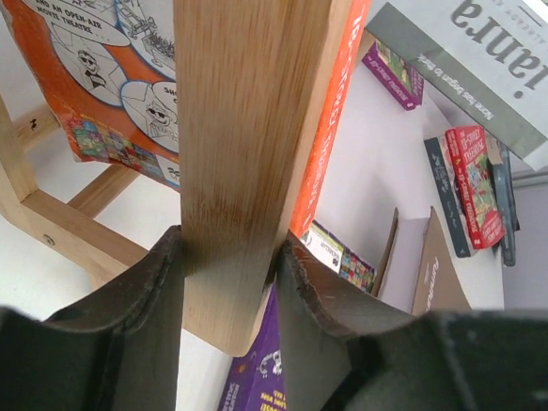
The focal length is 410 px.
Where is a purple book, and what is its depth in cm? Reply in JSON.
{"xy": [399, 76], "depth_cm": 56.2}
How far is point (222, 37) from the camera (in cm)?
7.4
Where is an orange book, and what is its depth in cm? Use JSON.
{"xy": [86, 7], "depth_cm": 12.2}
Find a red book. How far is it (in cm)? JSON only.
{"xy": [464, 137], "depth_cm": 65.1}
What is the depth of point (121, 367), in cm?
6.1
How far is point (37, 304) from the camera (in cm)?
21.9
